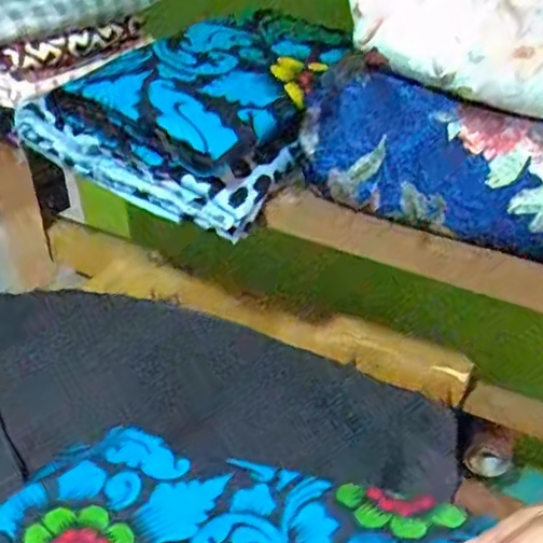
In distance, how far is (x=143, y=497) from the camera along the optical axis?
457 mm

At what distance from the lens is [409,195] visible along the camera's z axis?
1.534ft

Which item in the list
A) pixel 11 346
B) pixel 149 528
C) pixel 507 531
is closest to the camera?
pixel 507 531

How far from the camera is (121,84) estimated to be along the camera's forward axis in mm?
501

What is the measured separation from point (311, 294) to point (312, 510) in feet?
1.15

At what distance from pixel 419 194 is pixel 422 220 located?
0.02 m

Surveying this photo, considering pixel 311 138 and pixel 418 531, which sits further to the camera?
pixel 311 138

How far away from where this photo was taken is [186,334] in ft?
2.28

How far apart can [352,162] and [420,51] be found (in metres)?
0.08

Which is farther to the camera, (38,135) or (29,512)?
(38,135)

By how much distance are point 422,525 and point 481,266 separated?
7.36 inches

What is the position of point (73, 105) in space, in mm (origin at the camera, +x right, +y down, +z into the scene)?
(-144, -119, 505)

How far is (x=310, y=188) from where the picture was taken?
51.2cm

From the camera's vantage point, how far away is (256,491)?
1.448 ft

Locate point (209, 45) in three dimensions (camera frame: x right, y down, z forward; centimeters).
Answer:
(-5.1, -18.6, 58.2)

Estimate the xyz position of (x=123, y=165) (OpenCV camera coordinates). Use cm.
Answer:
(-10.9, -7.6, 50.4)

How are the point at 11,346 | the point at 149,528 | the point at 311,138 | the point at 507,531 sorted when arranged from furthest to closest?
1. the point at 11,346
2. the point at 311,138
3. the point at 149,528
4. the point at 507,531

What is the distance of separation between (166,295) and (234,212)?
30.5 centimetres

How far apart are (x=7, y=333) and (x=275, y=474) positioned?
369 millimetres

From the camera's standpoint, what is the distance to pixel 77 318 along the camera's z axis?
2.352 ft

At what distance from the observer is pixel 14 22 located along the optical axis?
54.1 centimetres

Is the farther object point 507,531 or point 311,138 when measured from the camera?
point 311,138

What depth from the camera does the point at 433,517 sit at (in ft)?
1.24
